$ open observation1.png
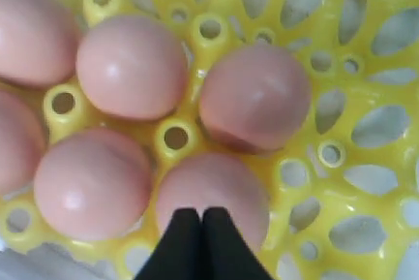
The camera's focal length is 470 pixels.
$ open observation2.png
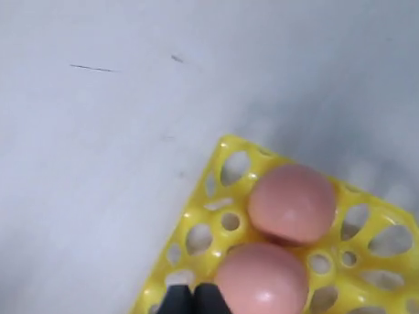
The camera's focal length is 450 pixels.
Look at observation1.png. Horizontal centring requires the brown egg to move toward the right.
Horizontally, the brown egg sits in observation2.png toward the right.
